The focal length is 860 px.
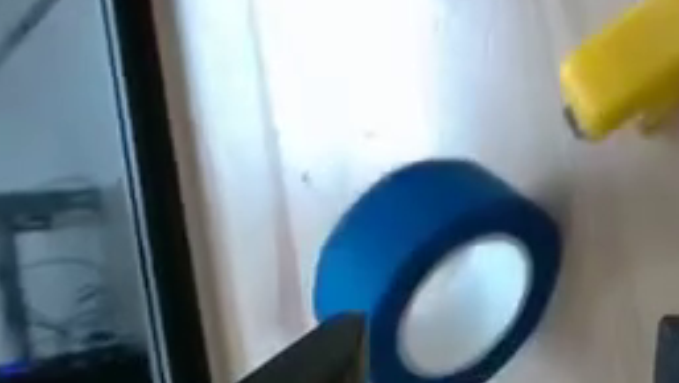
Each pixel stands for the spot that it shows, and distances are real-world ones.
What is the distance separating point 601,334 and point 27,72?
353.9 cm

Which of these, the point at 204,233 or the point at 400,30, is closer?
the point at 400,30

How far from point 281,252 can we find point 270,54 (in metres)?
0.079

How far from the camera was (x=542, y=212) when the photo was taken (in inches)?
8.40

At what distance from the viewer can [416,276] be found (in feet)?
0.637

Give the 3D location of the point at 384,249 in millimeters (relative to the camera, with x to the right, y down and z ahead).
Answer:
(11, 13, 198)

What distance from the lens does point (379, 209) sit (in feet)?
0.670

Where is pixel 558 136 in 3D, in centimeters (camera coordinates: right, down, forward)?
(5.9, -1.5, 22.4)

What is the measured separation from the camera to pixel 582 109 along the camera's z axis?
185 millimetres

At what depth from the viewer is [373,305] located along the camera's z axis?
195 mm

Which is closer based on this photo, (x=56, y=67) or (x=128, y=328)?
(x=128, y=328)

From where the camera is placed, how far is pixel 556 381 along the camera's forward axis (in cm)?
23.0

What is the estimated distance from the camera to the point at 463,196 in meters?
0.200

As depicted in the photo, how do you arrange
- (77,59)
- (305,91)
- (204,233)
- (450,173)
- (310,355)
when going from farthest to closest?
(77,59) → (204,233) → (305,91) → (450,173) → (310,355)

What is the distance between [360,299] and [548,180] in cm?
6.6

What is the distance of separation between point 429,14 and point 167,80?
0.199 meters

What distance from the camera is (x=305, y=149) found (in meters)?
0.331

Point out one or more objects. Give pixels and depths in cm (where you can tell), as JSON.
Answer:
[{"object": "small yellow block", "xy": [651, 56], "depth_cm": 17.6}, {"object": "blue tape roll", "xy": [439, 281]}]
